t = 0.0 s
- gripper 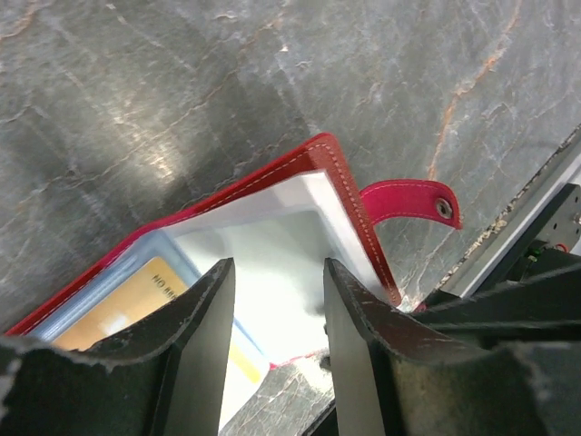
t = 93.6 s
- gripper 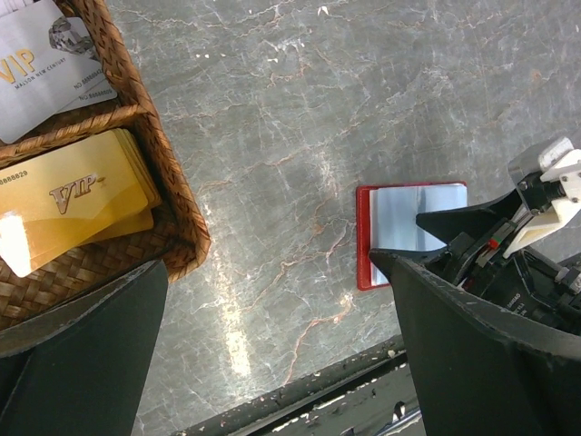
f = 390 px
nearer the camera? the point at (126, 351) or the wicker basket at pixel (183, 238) point at (126, 351)
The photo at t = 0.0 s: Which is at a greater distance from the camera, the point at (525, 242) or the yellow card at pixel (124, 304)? point at (525, 242)
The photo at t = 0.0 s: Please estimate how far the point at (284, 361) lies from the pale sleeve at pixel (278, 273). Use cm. 6.0
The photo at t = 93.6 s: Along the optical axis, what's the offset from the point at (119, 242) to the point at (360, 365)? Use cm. 12.4
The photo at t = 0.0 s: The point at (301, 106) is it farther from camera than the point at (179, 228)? Yep.
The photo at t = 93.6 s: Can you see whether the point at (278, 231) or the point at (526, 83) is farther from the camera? point at (526, 83)
